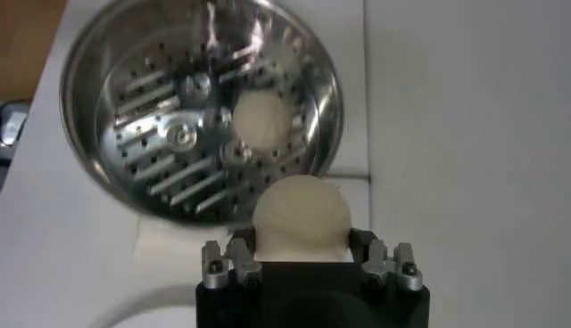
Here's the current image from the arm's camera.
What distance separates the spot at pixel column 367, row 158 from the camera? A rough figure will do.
60 cm
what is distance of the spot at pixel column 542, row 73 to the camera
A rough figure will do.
28 cm
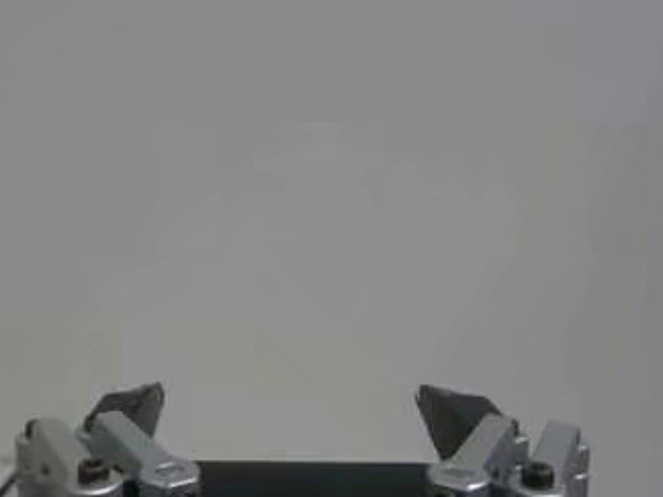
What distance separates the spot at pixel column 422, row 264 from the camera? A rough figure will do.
51 cm
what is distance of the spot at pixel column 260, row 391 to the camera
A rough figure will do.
56 cm
